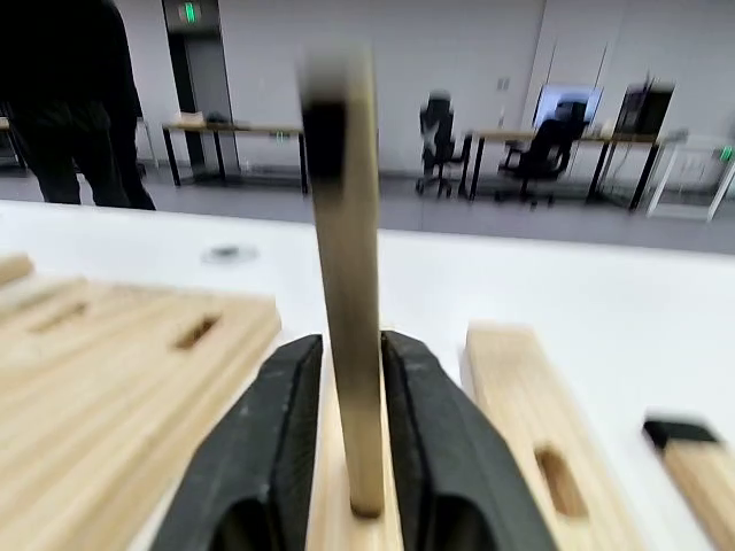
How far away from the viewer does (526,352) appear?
0.18 metres

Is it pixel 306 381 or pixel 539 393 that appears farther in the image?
pixel 539 393

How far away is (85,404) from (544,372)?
0.658 ft

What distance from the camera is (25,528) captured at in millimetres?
97

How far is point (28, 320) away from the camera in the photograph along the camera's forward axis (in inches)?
7.88

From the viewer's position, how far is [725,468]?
0.13m

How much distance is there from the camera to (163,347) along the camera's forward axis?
174 millimetres

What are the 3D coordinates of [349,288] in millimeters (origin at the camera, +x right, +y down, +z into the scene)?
(-3, -2, 78)

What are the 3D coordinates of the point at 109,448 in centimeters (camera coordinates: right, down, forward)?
(-9.0, 5.3, 12.2)

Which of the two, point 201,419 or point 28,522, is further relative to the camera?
point 201,419

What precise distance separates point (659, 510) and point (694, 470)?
0.072 ft

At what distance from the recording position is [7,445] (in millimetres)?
121

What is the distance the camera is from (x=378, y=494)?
4.24 inches

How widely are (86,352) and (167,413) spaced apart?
7.0 cm

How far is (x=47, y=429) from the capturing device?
0.421ft

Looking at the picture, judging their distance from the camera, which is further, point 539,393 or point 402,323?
point 402,323

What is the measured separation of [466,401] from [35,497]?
5.30 inches

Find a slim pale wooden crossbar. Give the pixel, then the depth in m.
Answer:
(347, 254), 0.074 m
